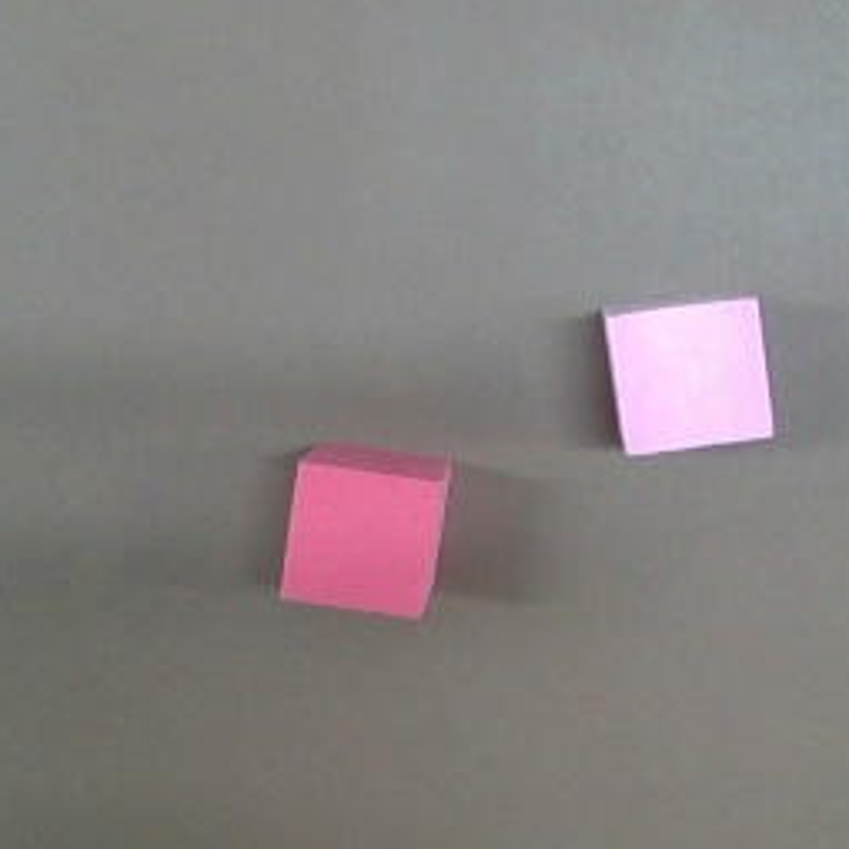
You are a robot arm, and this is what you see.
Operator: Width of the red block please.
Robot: 64 mm.
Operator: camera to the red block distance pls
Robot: 538 mm.
